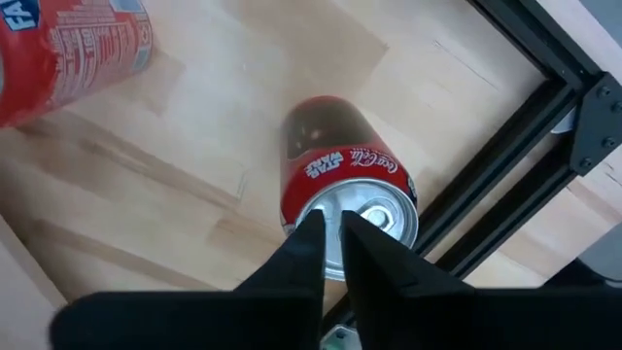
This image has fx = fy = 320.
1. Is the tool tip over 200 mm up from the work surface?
no
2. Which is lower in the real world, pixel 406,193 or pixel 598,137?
pixel 598,137
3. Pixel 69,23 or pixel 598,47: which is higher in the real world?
pixel 69,23
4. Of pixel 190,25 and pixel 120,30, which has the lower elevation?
pixel 190,25
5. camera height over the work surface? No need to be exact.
232 mm
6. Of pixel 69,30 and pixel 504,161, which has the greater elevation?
pixel 69,30
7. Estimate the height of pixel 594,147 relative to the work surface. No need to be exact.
20 mm
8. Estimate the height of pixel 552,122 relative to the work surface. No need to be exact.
18 mm
